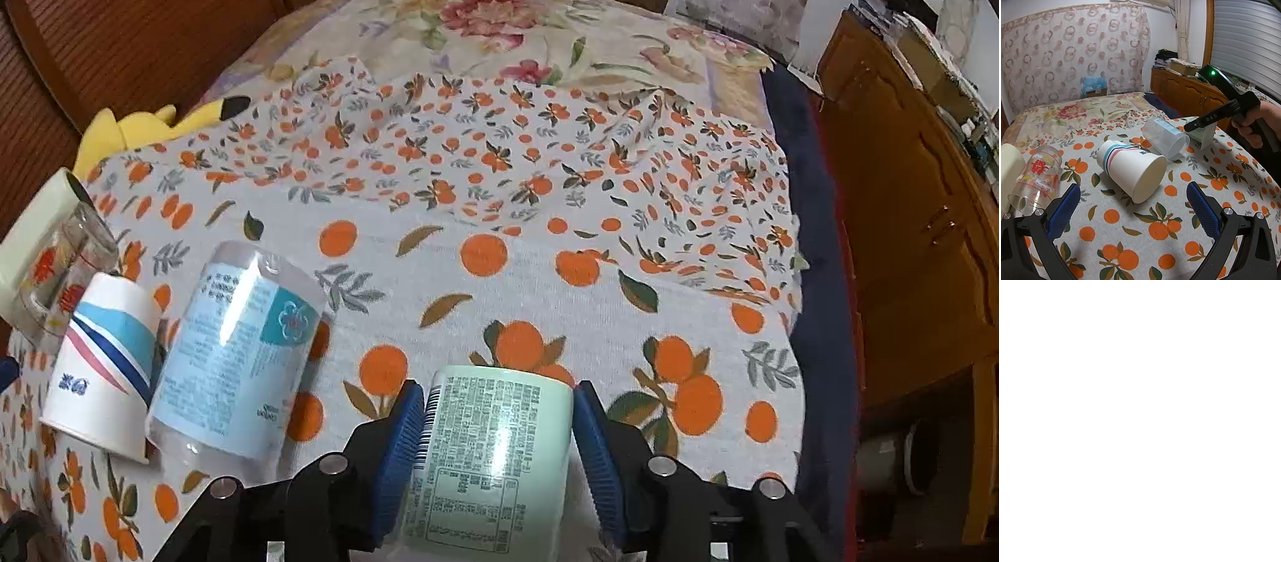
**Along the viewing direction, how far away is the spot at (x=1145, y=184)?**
0.151 meters.

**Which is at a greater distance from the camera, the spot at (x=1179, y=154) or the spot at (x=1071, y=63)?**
The spot at (x=1071, y=63).

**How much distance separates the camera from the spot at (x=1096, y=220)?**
0.143 meters.

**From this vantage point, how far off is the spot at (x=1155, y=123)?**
0.252 meters.

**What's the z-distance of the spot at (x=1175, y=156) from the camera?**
0.247 meters.

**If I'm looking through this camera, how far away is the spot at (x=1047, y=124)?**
0.813 meters.

